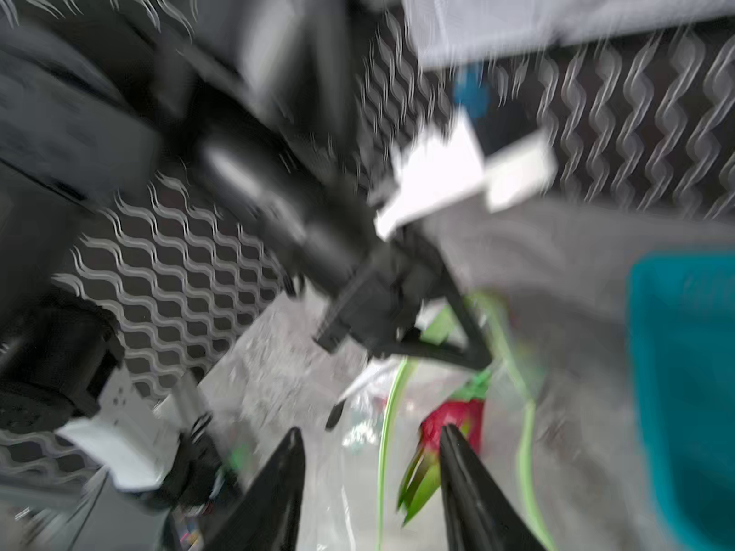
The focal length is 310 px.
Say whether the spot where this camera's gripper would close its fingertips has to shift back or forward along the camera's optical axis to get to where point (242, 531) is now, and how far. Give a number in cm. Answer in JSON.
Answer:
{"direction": "back", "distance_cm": 3.5}

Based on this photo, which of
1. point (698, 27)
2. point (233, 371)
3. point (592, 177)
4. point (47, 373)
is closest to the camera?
point (47, 373)

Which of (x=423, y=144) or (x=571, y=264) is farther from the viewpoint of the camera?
(x=571, y=264)

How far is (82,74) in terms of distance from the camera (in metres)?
0.122

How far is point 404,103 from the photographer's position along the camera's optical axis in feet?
2.379

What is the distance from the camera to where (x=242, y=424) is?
0.600 meters

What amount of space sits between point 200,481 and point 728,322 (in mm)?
759

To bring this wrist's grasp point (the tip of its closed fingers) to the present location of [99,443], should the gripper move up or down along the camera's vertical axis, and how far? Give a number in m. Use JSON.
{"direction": "down", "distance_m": 0.112}

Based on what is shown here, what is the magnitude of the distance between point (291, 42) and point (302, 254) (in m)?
0.083

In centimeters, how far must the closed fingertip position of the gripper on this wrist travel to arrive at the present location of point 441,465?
2.1

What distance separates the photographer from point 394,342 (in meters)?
0.175

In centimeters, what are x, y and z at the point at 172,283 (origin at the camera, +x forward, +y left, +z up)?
(68.8, 42.4, -1.6)

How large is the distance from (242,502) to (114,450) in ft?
1.285

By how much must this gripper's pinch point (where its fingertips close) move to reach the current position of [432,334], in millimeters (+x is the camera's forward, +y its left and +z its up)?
(101, -38, 14)

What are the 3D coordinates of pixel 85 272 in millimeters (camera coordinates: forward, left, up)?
(588, 520, 5)

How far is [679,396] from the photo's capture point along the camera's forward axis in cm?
34.0

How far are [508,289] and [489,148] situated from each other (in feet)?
1.375

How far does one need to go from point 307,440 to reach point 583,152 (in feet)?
2.165

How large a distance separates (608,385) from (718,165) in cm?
33.6

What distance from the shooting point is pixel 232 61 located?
123 millimetres

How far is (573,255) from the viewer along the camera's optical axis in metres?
0.499

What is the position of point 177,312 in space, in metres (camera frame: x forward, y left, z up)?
(0.715, 0.428, -0.076)

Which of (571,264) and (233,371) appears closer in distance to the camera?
(571,264)

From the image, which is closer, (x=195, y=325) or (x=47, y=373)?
(x=47, y=373)

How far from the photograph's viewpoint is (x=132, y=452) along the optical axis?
363 millimetres

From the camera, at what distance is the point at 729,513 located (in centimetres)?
27.7

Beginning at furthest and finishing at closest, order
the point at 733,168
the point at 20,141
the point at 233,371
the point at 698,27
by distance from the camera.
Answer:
the point at 233,371
the point at 733,168
the point at 698,27
the point at 20,141
